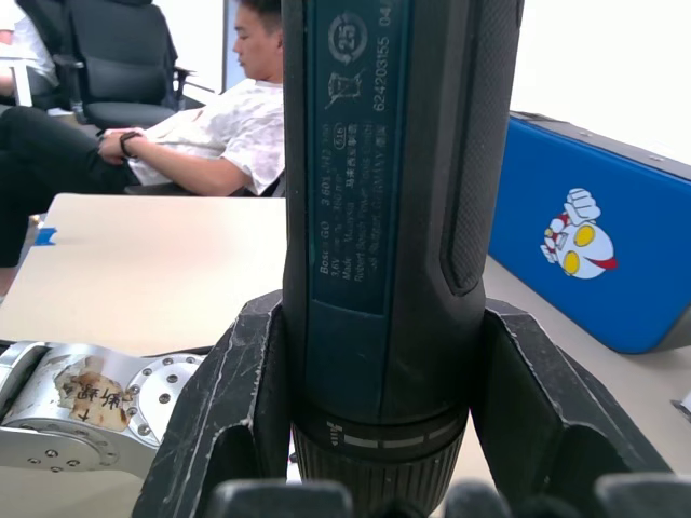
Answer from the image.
1. Straight-line distance, point (x=471, y=403) to point (x=367, y=301)? Give it in cm. Spell it out.
four centimetres
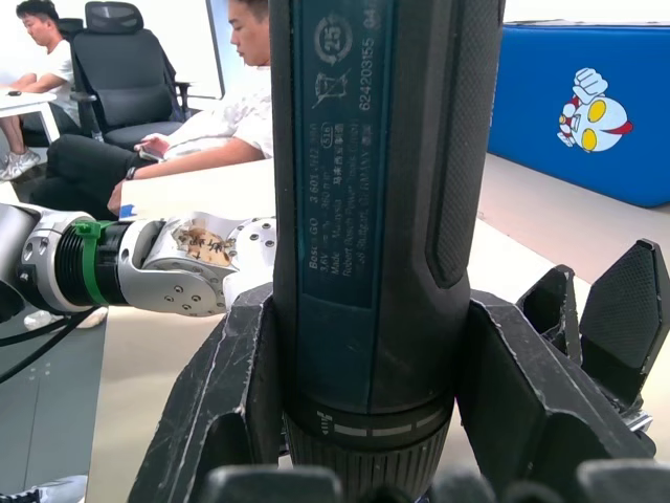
2. Straight-line distance, point (x=649, y=108) to point (x=351, y=29)? Give it in cm. Spell it out.
fifty-five centimetres
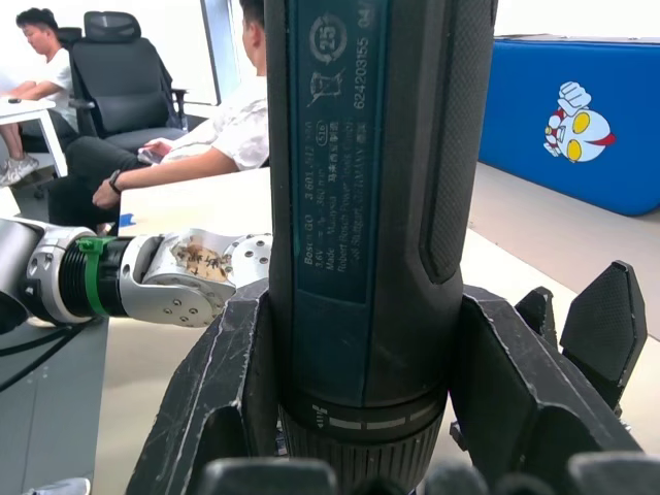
3. Straight-line distance, point (x=554, y=195) to point (x=459, y=319)? Give it in cm. Spell it out.
fifty-seven centimetres
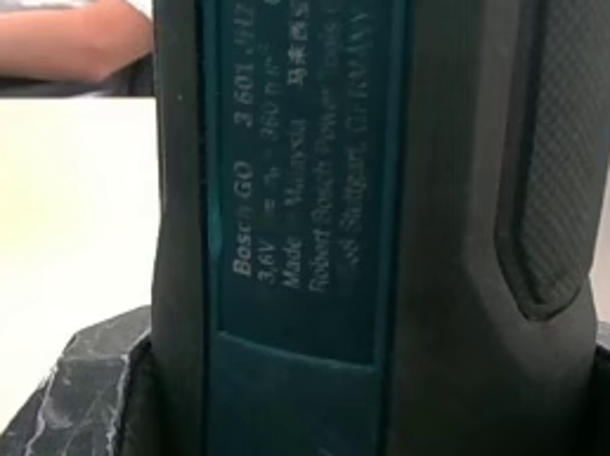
4. Straight-line distance, point (x=199, y=83) to point (x=247, y=339)? Give it in cm. Spell it out.
two centimetres
